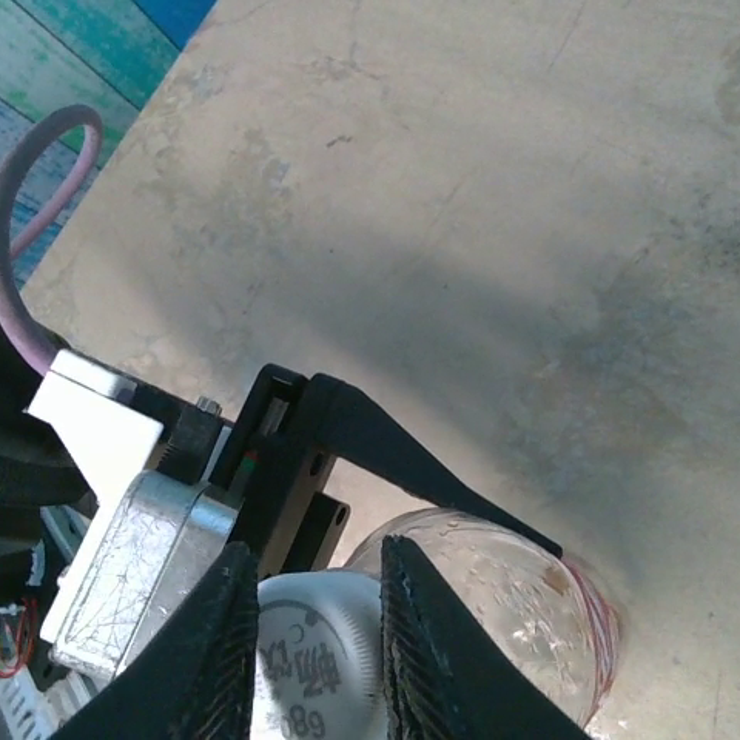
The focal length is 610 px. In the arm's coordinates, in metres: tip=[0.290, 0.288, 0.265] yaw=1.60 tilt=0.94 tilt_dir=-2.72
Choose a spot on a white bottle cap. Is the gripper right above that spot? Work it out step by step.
White bottle cap: at (309, 662)
Where the gripper would land: (344, 573)
Error right in the picture: about -0.003 m
Error up in the picture: about -0.014 m
Picture right, in the arm's axes = (cos(yaw), sin(yaw)) = (cos(1.60), sin(1.60)) = (-0.029, 1.000)
Picture up, in the arm's axes = (-sin(yaw), cos(yaw)) = (-1.000, -0.029)
Move = error right * picture right + error up * picture up = -0.003 * (-0.029, 1.000) + (-0.014) * (-1.000, -0.029) = (0.014, -0.003) m
New position = tip + move = (0.290, 0.288) + (0.014, -0.003) = (0.304, 0.285) m
Length of the move = sqrt(0.014^2 + (-0.003)^2) = 0.014 m
Lined up (within 0.02 m)? 0.014 < 0.02, so yes
